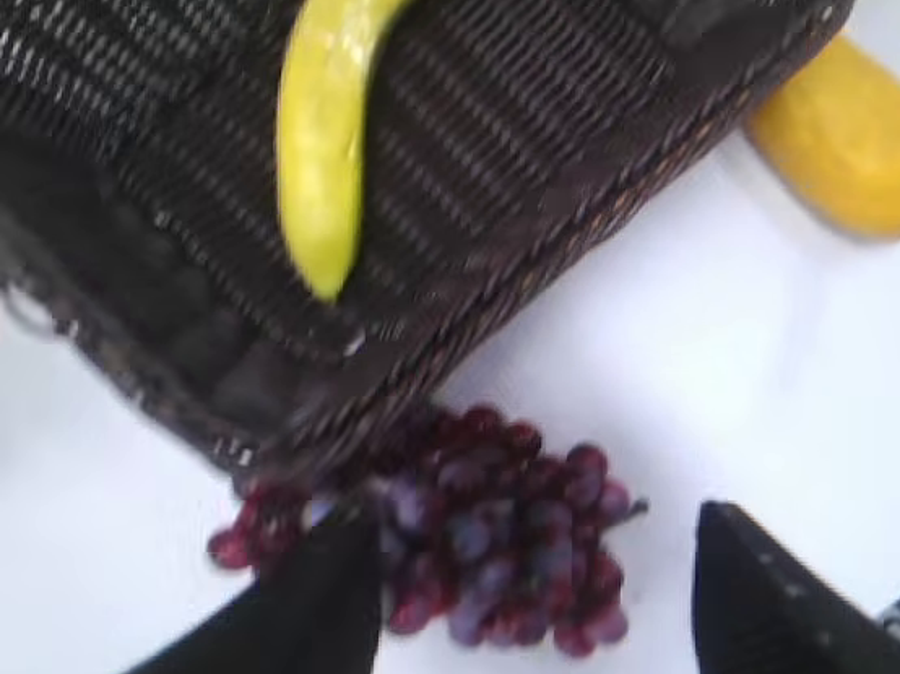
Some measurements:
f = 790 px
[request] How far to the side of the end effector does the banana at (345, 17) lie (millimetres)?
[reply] Estimate: 74 millimetres left.
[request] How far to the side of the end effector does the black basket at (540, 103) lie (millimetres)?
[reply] Estimate: 3 millimetres right.
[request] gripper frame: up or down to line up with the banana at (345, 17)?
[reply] For pointing at the banana at (345, 17), the required vertical shift in the end effector's frame is up.
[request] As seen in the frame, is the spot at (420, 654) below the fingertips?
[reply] Yes.
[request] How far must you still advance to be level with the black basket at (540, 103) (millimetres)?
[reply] Still 253 millimetres.
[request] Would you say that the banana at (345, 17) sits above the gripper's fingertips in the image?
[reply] Yes.
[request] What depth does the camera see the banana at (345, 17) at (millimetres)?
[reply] The camera is 316 millimetres from the banana at (345, 17).
